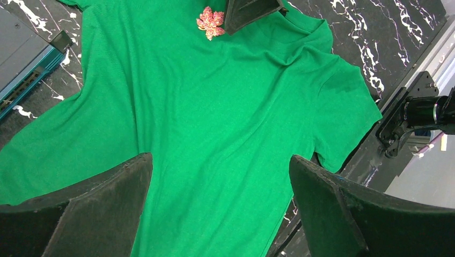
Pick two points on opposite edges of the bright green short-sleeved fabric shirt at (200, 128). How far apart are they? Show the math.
Physical size ≈ 55.2 cm
Edge pixels: (24, 128), (370, 128)
Apparent size = 370 - 24 = 346 px
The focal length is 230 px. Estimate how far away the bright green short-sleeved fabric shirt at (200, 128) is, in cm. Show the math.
Distance from the camera = focal length × physical size / apparent size = 230 × 55.2 / 346 = 36.7 cm
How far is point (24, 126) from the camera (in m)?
0.27
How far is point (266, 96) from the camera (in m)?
0.37
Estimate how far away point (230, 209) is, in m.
0.36
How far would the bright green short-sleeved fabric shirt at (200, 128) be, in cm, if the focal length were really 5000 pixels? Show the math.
Distance from the camera = focal length × physical size / apparent size = 5000 × 55.2 / 346 = 797.7 cm
